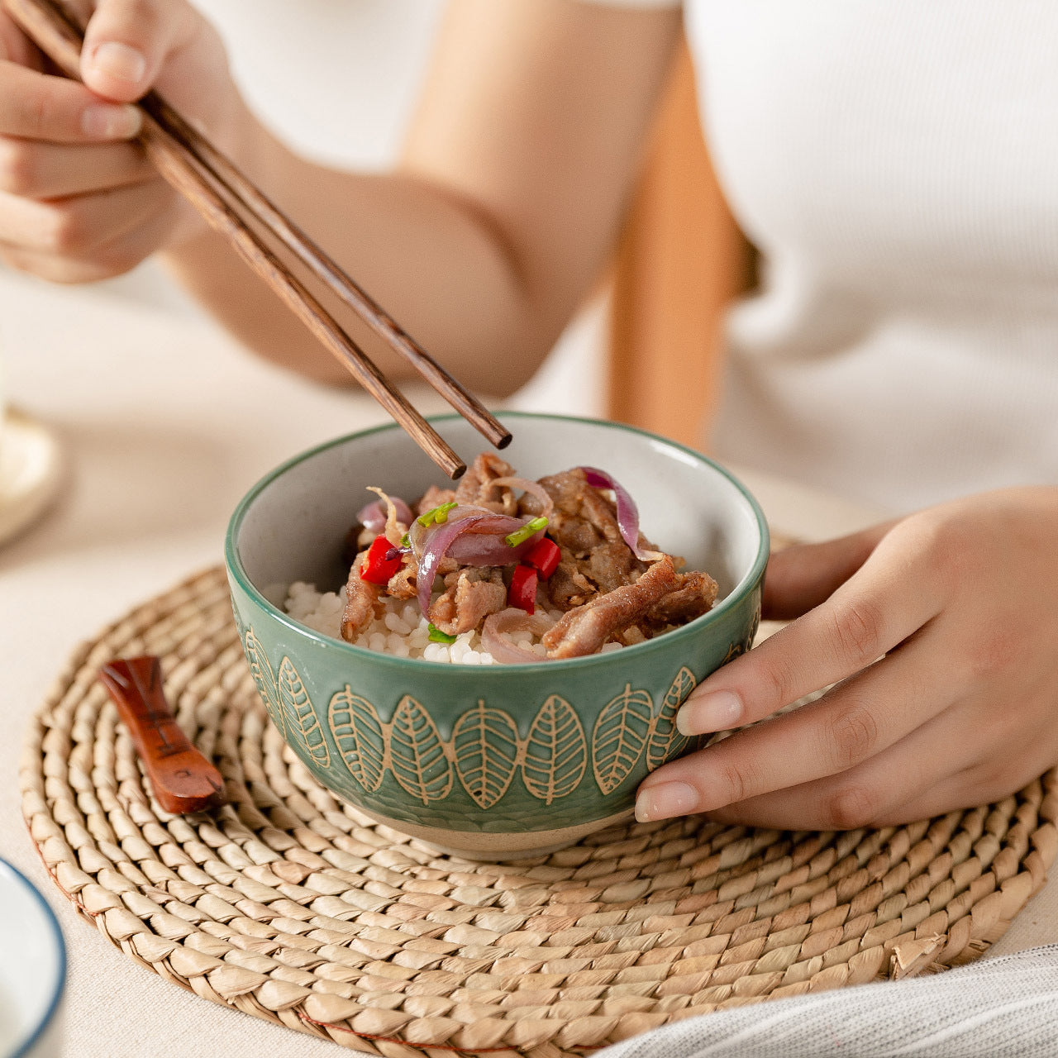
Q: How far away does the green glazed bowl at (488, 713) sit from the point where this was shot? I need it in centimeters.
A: 37.2 centimeters
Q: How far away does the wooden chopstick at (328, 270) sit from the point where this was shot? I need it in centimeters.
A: 46.0 centimeters
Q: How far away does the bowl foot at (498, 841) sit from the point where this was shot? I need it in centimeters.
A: 39.9 centimeters
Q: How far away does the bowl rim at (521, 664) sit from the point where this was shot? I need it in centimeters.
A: 36.7 centimeters
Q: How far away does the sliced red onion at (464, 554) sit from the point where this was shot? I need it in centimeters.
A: 42.0 centimeters
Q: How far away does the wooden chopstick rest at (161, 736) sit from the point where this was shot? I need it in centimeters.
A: 44.9 centimeters
